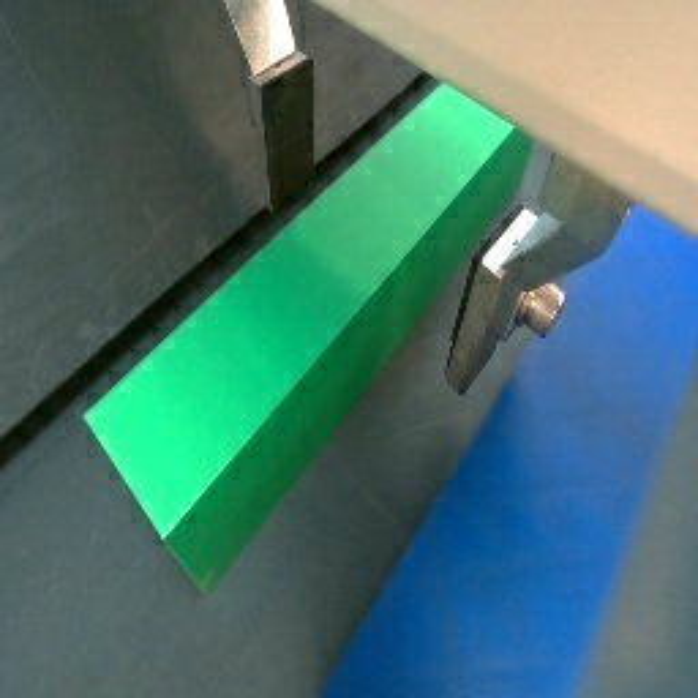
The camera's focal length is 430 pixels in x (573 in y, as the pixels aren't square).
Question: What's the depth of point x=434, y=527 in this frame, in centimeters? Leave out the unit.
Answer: 9.6

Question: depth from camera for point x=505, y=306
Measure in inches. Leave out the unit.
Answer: 4.4

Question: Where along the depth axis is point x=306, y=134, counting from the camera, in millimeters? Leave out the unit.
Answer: 145

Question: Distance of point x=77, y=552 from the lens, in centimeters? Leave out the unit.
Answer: 13.1

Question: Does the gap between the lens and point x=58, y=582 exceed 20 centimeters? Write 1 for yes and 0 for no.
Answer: 0

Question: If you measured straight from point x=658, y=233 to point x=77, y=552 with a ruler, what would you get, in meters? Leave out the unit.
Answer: 0.202

